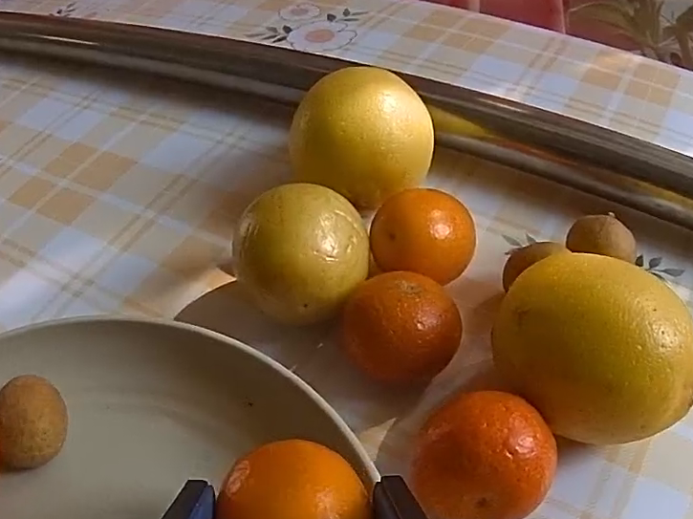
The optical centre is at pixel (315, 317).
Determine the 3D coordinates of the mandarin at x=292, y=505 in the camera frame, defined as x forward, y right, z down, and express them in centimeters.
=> (12.7, 0.0, 3.2)
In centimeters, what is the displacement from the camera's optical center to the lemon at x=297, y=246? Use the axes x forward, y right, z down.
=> (22.3, 0.1, -2.6)
